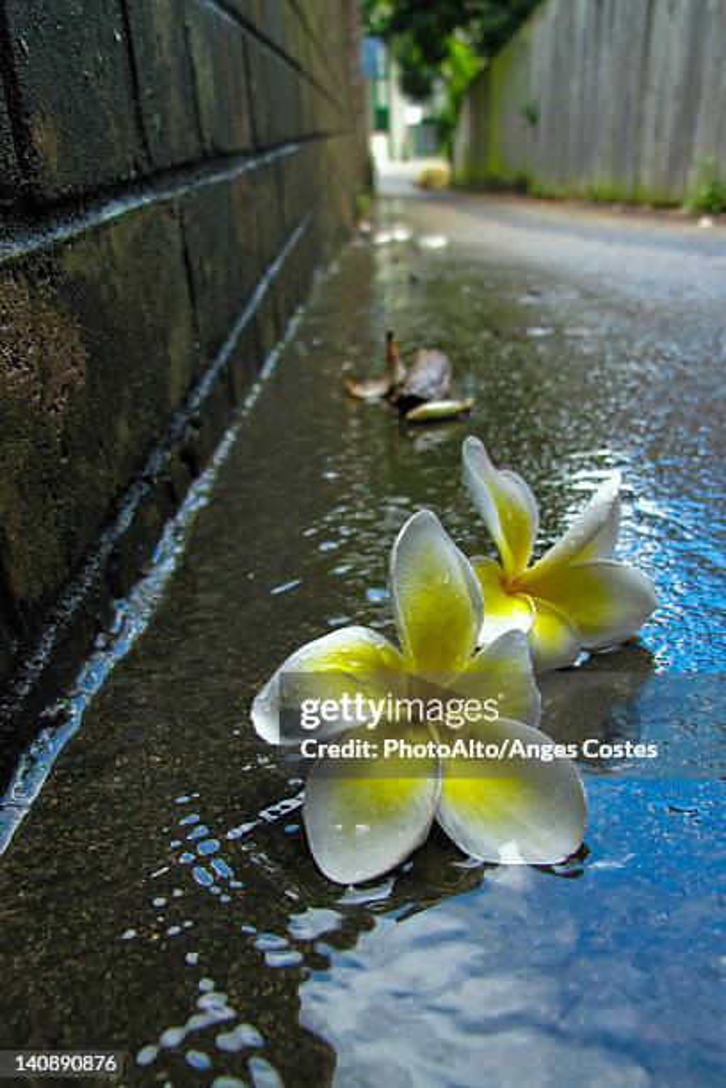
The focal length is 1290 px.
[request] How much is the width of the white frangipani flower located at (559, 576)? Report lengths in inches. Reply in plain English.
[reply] For the white frangipani flower located at (559, 576), the width is 2.6 in.
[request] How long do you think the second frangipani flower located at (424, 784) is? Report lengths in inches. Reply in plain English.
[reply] The actual length of the second frangipani flower located at (424, 784) is close to 2.8 in.
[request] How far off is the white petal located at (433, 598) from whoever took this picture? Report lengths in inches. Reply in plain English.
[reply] The photo places the white petal located at (433, 598) at a depth of 11.3 in.
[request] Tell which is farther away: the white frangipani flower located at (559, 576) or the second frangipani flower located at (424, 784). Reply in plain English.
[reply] Of the white frangipani flower located at (559, 576) and the second frangipani flower located at (424, 784), the more distant from the viewpoint is the white frangipani flower.
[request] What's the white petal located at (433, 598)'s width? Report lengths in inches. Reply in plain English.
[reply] The estimated width of the white petal located at (433, 598) is 0.8 in.
